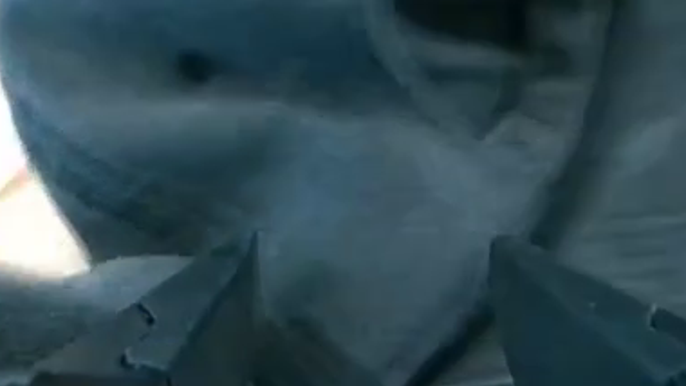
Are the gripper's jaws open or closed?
They are open, with a gap between their tips.
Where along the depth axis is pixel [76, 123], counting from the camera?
around 13.8 centimetres
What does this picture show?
It is a blurry, bluish close-up of a large, pale, rounded surface, with two dark gripper jaws reaching in from the bottom.
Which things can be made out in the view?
Two dark gripper jaws, a large blurry grey-blue rounded shape with a dark spot, a dark curved band and a bright patch at the left edge.
